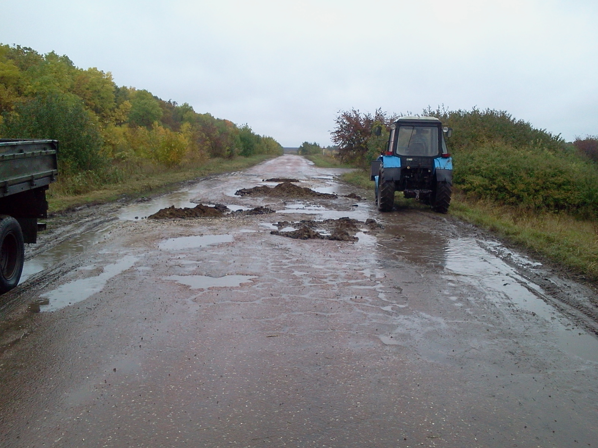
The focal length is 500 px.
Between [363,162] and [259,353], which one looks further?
[363,162]

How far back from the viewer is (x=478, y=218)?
45.0 feet

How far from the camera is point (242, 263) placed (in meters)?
8.21

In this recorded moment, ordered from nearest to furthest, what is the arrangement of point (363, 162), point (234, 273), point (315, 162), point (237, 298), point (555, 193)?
point (237, 298)
point (234, 273)
point (555, 193)
point (363, 162)
point (315, 162)

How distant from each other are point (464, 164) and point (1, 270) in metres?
16.6

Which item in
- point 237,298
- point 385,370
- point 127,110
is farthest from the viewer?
point 127,110

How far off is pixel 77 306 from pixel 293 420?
3.60 meters

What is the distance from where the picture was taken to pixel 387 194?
15029 millimetres

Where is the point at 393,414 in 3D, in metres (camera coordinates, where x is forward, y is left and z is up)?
(3.74, -0.71, -1.43)

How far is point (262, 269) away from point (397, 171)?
8303 mm

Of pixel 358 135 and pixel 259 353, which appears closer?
pixel 259 353

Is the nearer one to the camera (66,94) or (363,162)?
(66,94)

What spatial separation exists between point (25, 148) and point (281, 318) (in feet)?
15.0

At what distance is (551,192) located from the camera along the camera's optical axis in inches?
658

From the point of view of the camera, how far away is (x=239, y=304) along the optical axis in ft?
20.3

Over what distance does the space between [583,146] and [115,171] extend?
33.4 meters

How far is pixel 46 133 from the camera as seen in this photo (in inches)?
724

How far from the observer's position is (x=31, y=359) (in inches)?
180

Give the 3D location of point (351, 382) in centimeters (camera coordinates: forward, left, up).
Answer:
(422, -44, -135)

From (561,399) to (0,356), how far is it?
494cm

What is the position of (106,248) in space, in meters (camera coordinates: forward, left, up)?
(9.20, 3.56, -0.46)

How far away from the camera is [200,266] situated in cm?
799

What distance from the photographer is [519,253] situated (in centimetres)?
975
